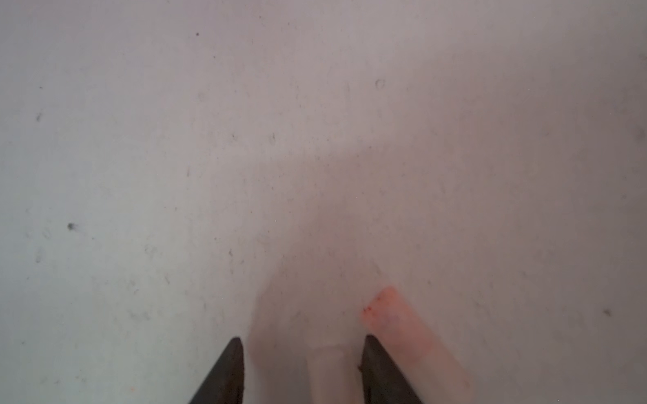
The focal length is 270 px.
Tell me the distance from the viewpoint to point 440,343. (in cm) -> Approx. 10.1 centimetres.
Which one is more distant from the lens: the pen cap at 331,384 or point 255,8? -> Point 255,8.
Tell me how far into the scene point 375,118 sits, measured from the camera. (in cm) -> Approx. 11.3 centimetres.
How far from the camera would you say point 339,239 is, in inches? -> Approx. 4.2 inches.
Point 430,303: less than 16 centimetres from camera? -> Yes.
